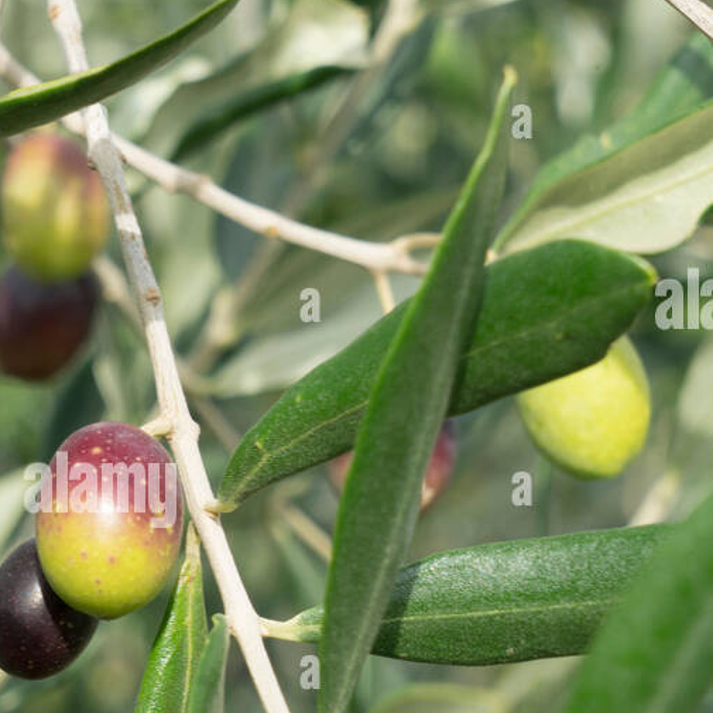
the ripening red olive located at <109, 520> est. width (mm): 15
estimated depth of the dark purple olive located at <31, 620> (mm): 251
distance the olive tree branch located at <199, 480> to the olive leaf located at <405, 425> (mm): 27
